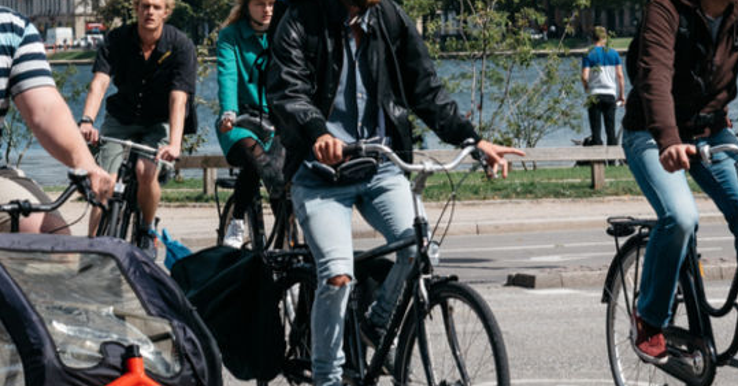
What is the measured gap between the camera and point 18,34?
7.16 m

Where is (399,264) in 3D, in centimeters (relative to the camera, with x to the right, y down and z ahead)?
(10, 23, 778)

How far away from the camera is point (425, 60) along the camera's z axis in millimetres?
8080

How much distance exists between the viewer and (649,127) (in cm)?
873

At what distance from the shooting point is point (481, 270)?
17.6 metres

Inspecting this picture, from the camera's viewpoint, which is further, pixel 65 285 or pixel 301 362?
pixel 301 362

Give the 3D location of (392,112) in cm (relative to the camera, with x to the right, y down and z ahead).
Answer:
(8, -26, 800)

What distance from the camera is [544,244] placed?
69.5 feet

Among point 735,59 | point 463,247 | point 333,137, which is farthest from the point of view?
point 463,247

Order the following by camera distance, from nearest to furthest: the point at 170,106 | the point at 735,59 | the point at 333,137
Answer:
the point at 333,137 < the point at 735,59 < the point at 170,106

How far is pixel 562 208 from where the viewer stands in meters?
25.3

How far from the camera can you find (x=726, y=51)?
892 cm

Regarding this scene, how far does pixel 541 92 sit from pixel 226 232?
16.9 m

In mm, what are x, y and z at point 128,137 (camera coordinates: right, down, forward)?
(-1378, -318, 13989)

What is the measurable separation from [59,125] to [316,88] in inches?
46.5

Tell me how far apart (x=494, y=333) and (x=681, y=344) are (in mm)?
1796

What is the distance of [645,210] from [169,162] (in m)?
12.1

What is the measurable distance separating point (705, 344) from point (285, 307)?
1.66 meters

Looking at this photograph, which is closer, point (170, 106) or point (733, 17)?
point (733, 17)

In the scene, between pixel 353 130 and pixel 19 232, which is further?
pixel 353 130

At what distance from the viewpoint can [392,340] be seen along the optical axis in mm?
7827

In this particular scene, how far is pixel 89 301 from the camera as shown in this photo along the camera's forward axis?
6.21 m

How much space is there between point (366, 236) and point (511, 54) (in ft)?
25.0
